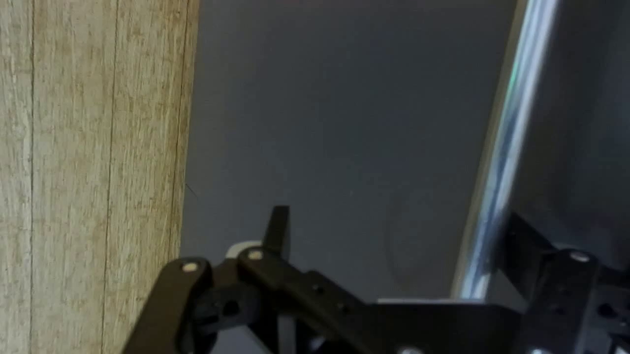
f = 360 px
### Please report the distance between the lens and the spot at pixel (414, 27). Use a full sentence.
From where the picture was taken, the spot at pixel (414, 27) is about 8.8 inches away.

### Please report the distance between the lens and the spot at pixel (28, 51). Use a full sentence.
From where the picture was taken, the spot at pixel (28, 51) is about 26.9 inches away.

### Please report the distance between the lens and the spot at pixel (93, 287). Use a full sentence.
From where the picture was taken, the spot at pixel (93, 287) is about 32.4 inches away.

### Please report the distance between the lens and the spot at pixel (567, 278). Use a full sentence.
From where the picture was taken, the spot at pixel (567, 278) is about 3.8 inches away.

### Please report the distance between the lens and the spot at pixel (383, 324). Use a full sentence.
From where the picture was taken, the spot at pixel (383, 324) is about 3.0 inches away.

